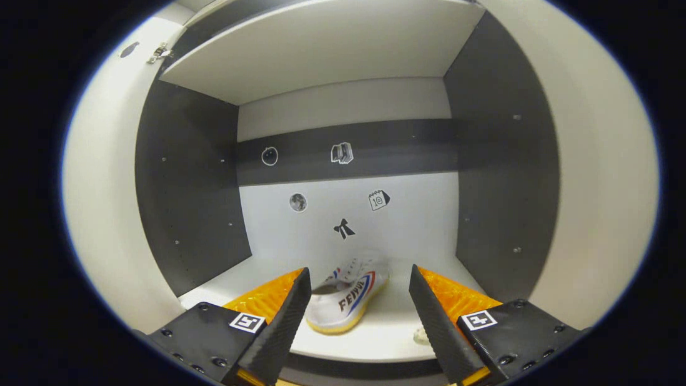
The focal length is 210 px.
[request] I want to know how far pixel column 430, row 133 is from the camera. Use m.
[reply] Around 0.343 m.
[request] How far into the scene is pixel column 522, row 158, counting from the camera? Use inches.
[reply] Around 5.3 in.
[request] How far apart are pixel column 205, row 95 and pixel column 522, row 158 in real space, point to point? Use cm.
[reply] Around 54.6 cm.
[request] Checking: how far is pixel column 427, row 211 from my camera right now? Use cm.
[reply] Around 36.3 cm.
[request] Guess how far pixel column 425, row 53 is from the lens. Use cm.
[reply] Around 23.4 cm.
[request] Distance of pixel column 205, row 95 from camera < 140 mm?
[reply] No.
